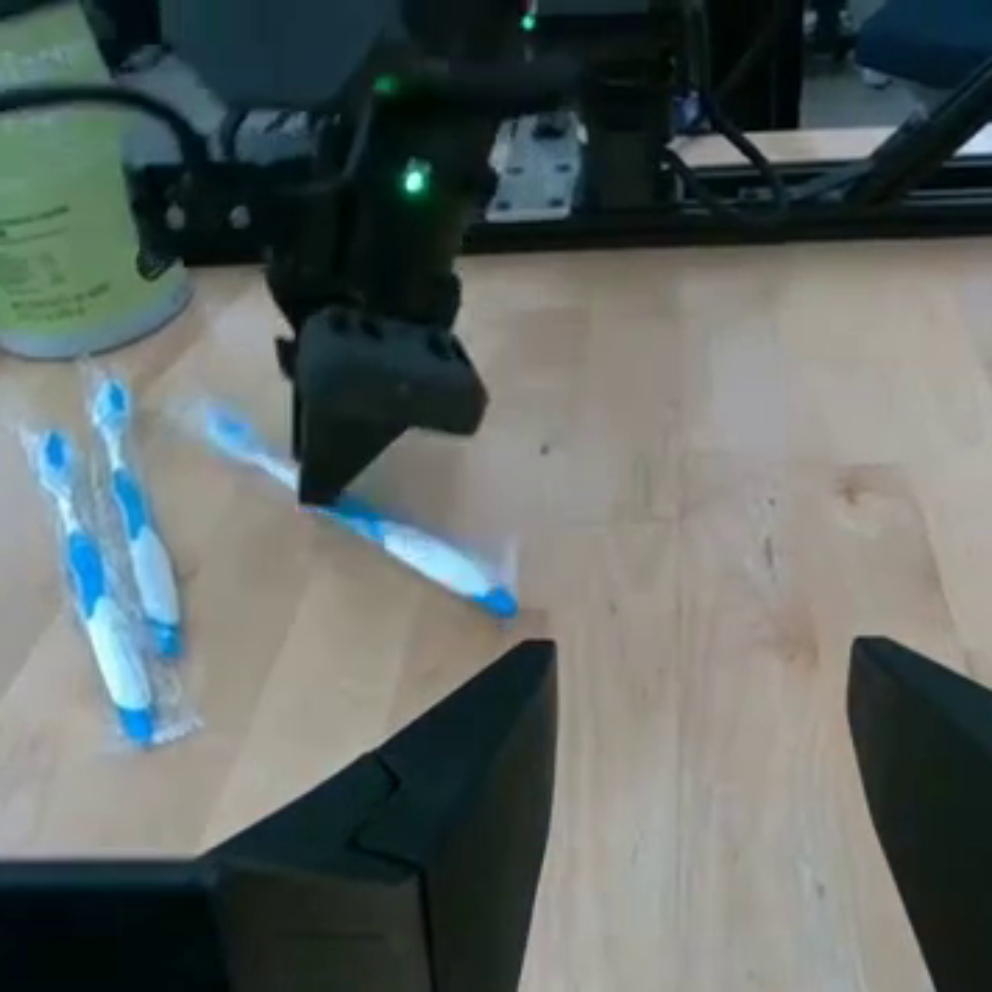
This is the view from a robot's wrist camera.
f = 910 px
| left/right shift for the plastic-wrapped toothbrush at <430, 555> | 8.0 cm to the left |
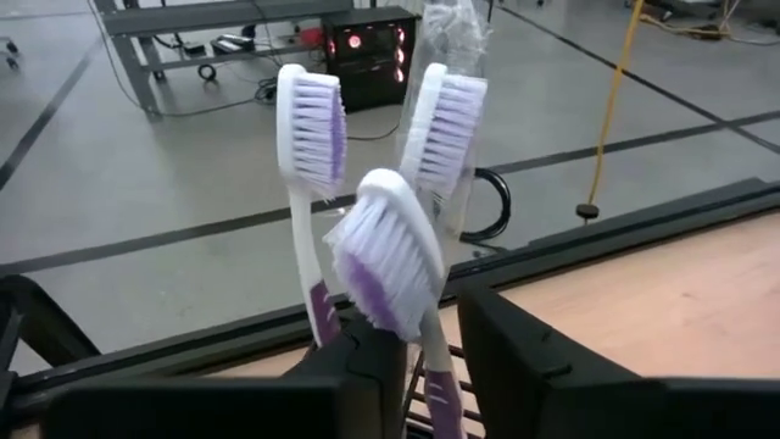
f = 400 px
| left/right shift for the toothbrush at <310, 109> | 3.1 cm to the left |
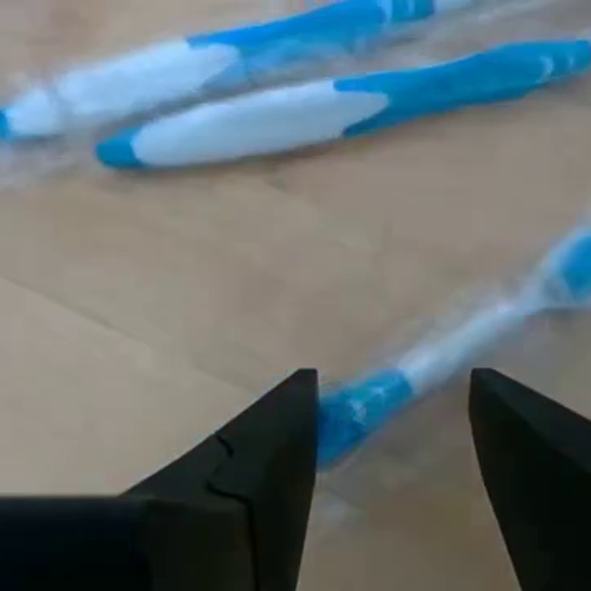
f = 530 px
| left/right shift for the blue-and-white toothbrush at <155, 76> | 5.7 cm to the left |
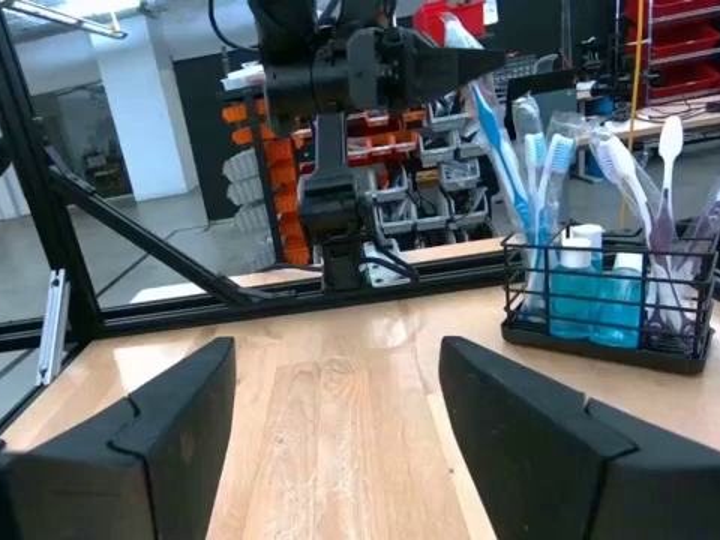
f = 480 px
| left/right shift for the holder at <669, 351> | 29.2 cm to the right |
